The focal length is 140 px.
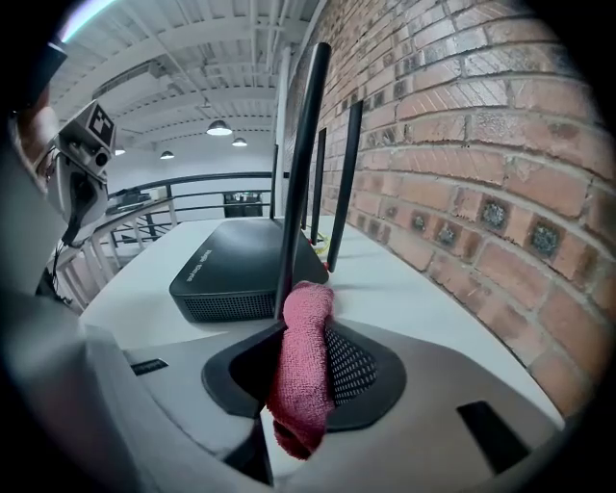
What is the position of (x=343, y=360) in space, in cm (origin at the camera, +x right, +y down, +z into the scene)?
(2.0, 6.6, 7.0)

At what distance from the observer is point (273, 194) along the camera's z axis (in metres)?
0.343

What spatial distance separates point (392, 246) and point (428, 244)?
9.7cm

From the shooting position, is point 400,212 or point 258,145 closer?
point 400,212

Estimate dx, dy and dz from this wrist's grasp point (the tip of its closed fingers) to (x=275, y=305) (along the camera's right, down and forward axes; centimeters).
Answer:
(-2.3, 0.2, 2.0)

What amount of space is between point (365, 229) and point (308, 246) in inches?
10.54

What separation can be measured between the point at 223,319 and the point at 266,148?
580.1 cm

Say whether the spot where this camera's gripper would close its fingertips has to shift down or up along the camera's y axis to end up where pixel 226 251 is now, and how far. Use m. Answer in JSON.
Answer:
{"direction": "up", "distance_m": 0.045}

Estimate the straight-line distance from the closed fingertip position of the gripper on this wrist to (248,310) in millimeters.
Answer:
63

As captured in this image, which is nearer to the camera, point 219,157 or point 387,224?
point 387,224

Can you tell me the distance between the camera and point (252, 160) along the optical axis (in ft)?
14.704

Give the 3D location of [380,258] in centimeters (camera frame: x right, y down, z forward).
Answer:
(15.6, 2.7, 29.4)

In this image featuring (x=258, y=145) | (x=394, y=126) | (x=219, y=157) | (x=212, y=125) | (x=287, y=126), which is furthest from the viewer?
(x=258, y=145)

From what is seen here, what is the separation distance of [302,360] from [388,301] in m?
0.163

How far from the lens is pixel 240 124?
3.658 meters

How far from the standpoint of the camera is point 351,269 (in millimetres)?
254

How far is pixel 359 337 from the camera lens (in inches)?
2.74

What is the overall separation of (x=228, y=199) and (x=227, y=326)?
2.713 metres

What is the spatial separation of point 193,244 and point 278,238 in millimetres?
237

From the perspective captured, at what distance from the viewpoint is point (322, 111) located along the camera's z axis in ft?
2.042

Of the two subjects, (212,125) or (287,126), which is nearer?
(287,126)

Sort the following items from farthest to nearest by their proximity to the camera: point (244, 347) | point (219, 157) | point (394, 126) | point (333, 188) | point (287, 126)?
point (219, 157), point (287, 126), point (333, 188), point (394, 126), point (244, 347)

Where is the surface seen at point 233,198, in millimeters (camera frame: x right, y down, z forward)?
(-1313, -832, 2318)

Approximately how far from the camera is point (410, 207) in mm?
263

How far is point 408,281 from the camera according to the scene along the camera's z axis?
0.224m

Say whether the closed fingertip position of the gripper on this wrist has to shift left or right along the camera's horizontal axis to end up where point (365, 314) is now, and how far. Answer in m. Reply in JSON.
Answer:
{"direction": "right", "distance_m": 0.078}

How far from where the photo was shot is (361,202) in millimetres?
431
